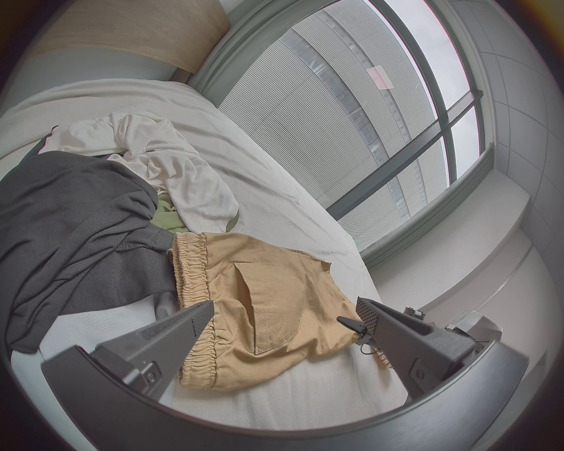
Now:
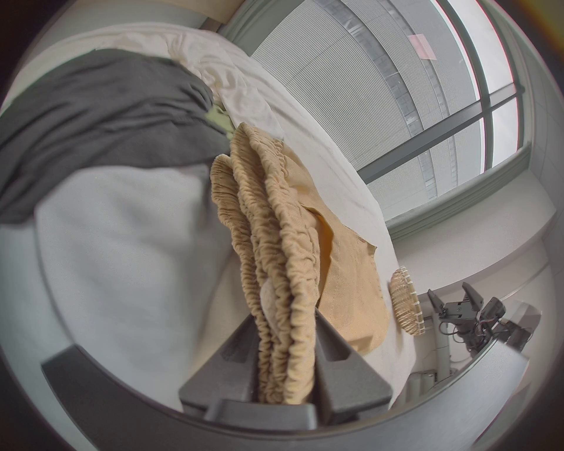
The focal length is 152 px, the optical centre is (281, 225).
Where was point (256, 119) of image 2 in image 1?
[205, 206]
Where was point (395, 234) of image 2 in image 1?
[372, 262]
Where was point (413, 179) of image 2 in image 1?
[384, 207]
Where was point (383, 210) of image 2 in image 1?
[356, 239]
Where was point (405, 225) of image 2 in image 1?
[381, 251]
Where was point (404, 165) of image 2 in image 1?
[373, 195]
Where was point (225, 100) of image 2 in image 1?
[172, 193]
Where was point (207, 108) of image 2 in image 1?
[150, 216]
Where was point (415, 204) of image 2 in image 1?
[390, 229]
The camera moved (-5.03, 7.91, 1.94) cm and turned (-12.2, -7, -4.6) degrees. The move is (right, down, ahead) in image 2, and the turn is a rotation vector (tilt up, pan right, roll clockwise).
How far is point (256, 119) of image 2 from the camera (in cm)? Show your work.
Same point in image 1: (205, 206)
Lens distortion: too large to triangulate
Estimated depth ≈ 21.6 cm
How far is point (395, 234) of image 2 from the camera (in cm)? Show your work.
Same point in image 1: (372, 262)
Lens distortion: too large to triangulate
Estimated depth ≈ 161.6 cm
